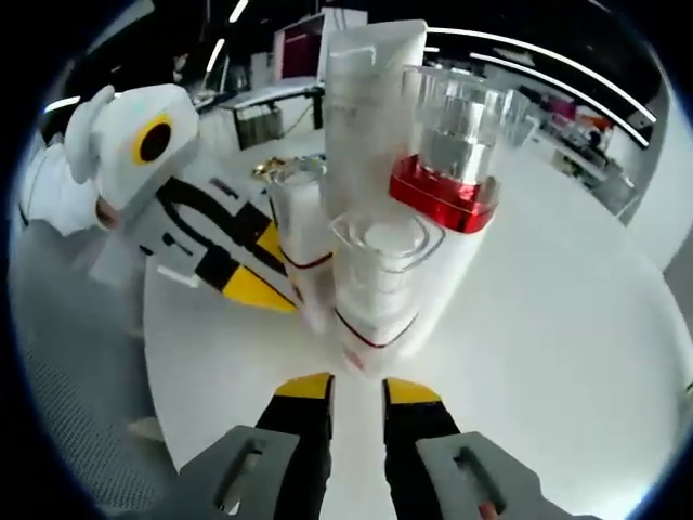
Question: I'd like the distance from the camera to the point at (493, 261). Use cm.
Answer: around 22.5 cm

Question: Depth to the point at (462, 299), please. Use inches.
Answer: around 7.5 in

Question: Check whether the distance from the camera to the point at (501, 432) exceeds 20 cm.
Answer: nope

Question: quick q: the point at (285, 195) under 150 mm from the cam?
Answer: yep

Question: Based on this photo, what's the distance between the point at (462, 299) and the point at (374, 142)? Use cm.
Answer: around 15.8 cm

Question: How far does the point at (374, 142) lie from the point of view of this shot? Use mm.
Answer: around 85 mm

